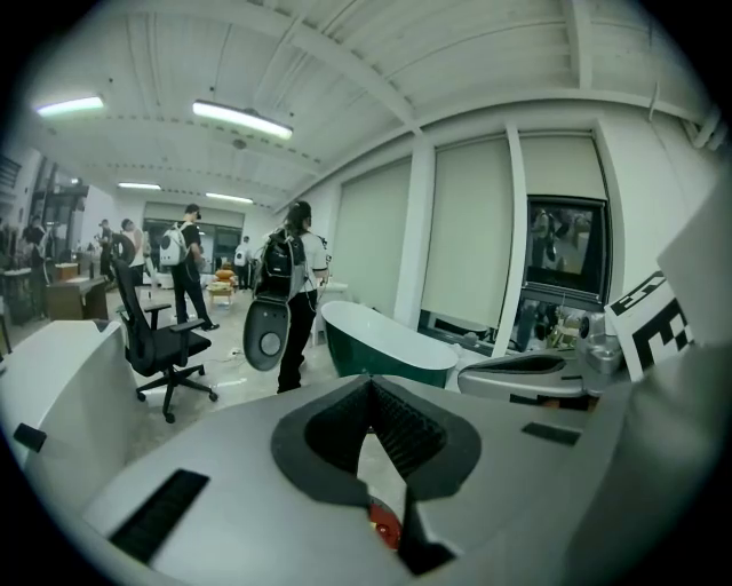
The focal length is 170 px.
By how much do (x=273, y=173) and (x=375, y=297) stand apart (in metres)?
3.33

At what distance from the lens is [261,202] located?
4.15 m

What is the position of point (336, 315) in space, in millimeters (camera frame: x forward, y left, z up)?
(1659, 312, -252)

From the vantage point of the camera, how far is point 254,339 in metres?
0.94

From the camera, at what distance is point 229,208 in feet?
12.88

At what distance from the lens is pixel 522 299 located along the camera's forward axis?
46.14 inches

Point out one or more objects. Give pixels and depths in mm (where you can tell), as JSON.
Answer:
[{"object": "green bathtub", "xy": [383, 343], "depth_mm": 1574}, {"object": "office chair", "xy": [158, 332]}]

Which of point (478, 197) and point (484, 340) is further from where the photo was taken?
point (484, 340)

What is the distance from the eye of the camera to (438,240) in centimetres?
163.2

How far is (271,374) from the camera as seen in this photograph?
4.514ft

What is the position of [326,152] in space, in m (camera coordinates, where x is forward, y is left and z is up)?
(2.331, 0.684, 2.216)

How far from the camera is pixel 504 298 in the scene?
120.7cm

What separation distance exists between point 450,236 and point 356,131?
1867mm

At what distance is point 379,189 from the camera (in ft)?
7.13

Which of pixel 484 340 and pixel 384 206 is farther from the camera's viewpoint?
pixel 384 206

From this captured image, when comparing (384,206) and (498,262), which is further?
(384,206)

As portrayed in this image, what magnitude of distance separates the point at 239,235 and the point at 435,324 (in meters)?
5.58

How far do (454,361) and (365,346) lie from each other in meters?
0.64
